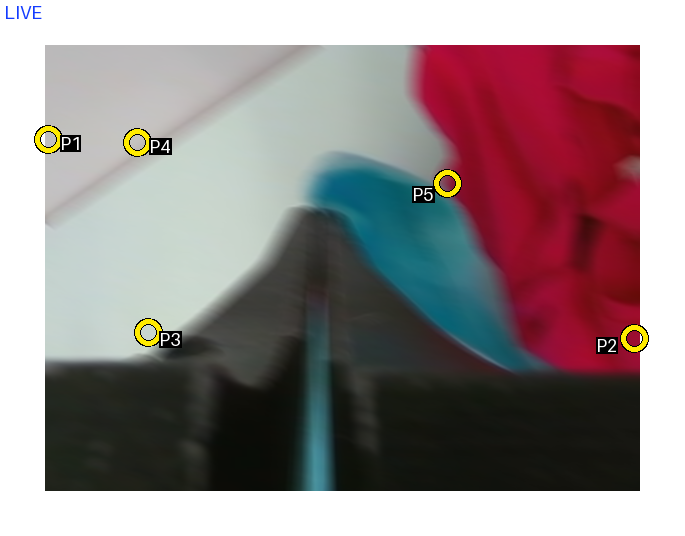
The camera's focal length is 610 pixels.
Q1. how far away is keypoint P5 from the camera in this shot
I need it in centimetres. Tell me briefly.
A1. Around 27.8 cm.

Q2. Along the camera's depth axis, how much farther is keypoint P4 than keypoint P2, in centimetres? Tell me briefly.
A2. Around 19.0 cm, I think.

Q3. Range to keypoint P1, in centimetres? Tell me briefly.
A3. I'd estimate 39.8 cm.

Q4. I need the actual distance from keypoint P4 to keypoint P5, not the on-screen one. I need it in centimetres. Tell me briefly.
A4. About 26.3 cm apart.

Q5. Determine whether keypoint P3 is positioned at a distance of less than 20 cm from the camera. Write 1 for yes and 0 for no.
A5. 0

